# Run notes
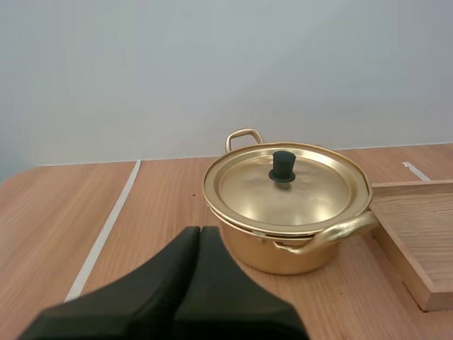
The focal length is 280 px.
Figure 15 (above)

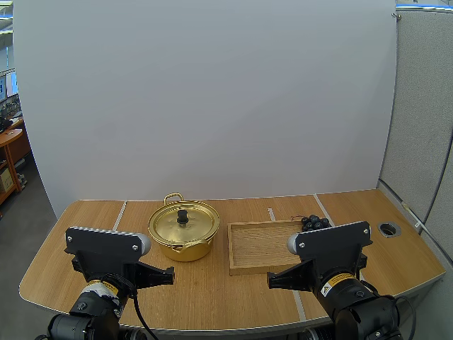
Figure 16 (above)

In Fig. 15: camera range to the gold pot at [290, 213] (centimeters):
24.4
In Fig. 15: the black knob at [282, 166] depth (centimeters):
27.3
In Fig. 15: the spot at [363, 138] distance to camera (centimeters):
49.4
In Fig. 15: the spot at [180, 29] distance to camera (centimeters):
39.6
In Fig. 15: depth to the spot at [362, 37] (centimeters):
41.0
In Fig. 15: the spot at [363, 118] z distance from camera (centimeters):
47.5
